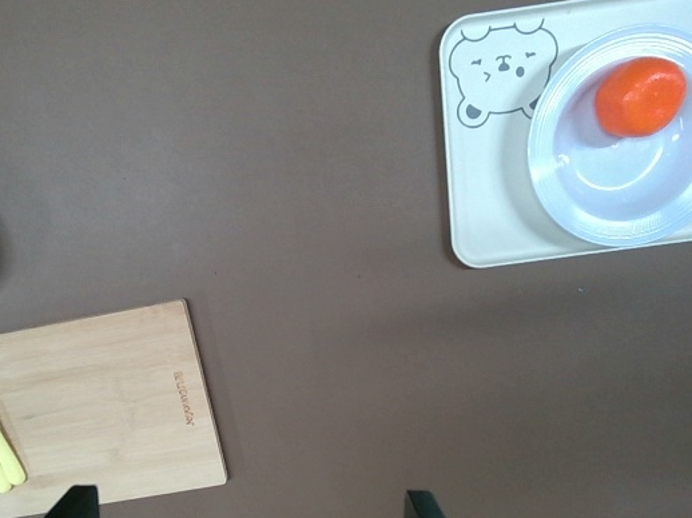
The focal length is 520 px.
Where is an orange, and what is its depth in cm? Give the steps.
Pixel: (641, 96)
Edge pixels: (640, 58), (640, 135)
Size in the image = 135 - 58 = 77 px
Physical size: about 7.5 cm
Distance = focal length * physical size / size in the image = 520 * 7.5 / 77 = 50.6 cm
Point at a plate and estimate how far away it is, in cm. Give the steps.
Pixel: (617, 191)
Edge pixels: (617, 30), (617, 246)
Size in the image = 246 - 30 = 216 px
Physical size: about 22.8 cm
Distance = focal length * physical size / size in the image = 520 * 22.8 / 216 = 54.9 cm
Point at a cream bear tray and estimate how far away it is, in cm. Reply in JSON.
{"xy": [501, 56], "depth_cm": 55.0}
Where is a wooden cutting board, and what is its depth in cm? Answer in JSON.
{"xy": [100, 405], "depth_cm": 63.2}
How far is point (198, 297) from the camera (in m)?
0.61
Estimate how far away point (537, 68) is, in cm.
55.2
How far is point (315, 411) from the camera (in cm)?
64.2
